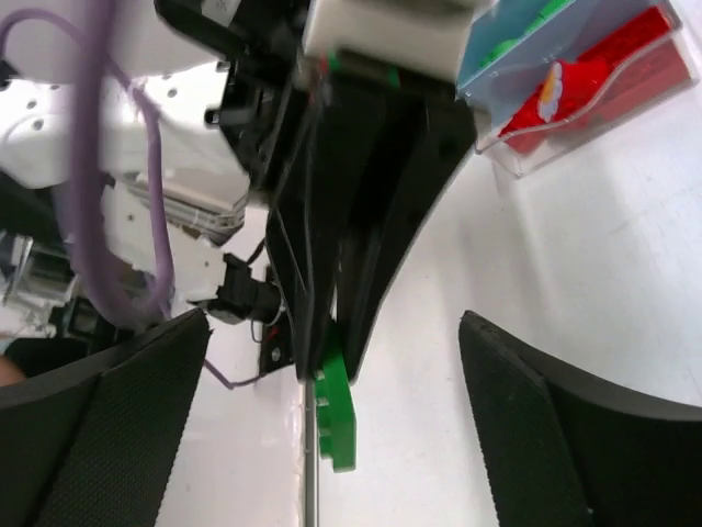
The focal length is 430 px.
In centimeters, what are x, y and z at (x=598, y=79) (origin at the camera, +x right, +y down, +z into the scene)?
(19.1, -14.7, 32.8)

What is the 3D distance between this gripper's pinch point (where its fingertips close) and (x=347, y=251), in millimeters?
56

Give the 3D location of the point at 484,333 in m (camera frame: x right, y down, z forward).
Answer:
(0.038, 0.018, 0.123)

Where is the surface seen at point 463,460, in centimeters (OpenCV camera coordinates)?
(9.8, 16.7, 37.4)

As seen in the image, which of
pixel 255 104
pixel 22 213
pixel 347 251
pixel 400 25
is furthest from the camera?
pixel 22 213

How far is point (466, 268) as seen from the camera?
43.4cm

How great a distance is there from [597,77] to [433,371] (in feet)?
0.948

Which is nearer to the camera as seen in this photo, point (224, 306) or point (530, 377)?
point (530, 377)

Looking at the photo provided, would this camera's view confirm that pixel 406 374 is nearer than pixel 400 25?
No

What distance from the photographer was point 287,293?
0.206m

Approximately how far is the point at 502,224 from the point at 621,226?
106mm

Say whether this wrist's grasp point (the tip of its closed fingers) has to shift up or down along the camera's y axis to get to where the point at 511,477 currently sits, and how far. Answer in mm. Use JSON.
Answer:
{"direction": "down", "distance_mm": 33}

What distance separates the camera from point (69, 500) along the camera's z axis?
7.6 centimetres

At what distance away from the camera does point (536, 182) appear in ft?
1.310

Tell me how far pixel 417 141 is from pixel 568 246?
258 millimetres

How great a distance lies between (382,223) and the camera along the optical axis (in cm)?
17.4

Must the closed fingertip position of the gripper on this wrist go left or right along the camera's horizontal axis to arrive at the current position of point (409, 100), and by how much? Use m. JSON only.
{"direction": "right", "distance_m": 0.027}

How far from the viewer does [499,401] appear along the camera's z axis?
0.109 meters

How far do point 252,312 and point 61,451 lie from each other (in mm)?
564

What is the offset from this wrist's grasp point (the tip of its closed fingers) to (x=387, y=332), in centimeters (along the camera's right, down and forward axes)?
(4.8, 5.5, 34.4)

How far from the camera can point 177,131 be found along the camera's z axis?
28.2 centimetres

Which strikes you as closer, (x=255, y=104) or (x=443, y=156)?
(x=443, y=156)

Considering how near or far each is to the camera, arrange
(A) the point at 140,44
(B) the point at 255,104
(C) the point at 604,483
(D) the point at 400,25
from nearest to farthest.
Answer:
(C) the point at 604,483 < (D) the point at 400,25 < (B) the point at 255,104 < (A) the point at 140,44

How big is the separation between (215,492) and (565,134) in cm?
70.2

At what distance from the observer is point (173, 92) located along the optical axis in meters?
0.286

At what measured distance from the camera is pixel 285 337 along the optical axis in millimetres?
637

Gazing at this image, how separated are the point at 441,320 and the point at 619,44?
285 millimetres
